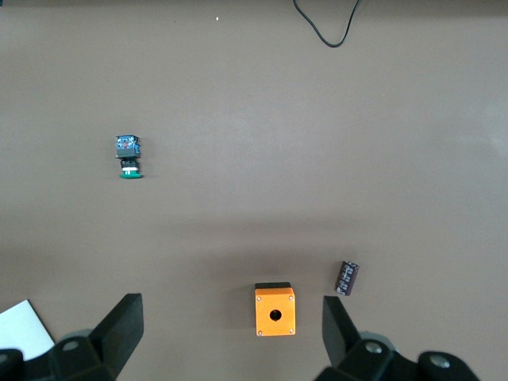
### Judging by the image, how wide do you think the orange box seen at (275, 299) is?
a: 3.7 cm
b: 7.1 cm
b: 7.1 cm

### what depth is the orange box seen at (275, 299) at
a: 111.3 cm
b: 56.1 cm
b: 56.1 cm

